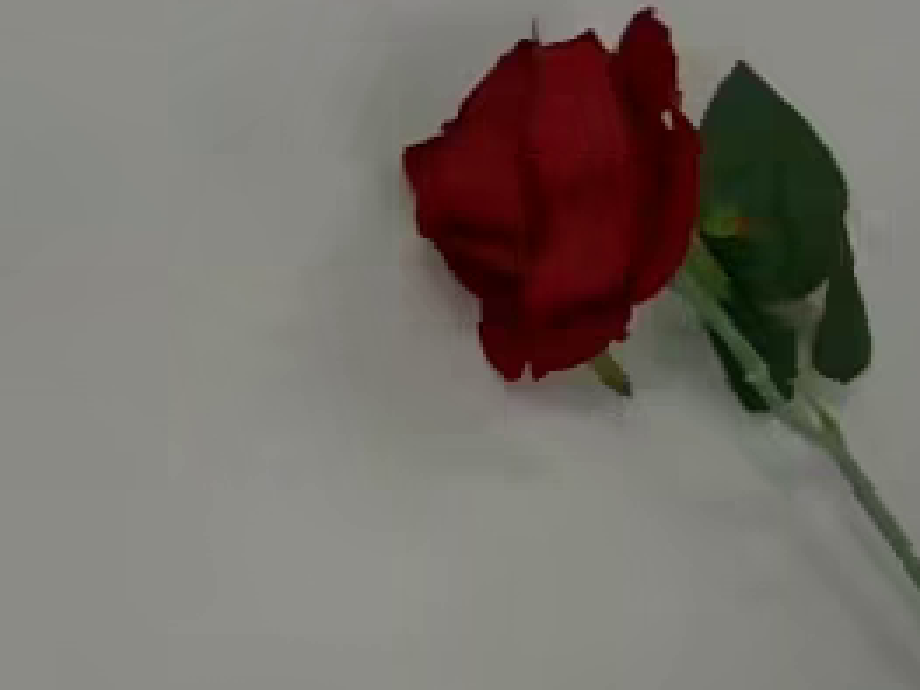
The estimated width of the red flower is 7 cm.
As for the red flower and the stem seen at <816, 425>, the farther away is the stem.
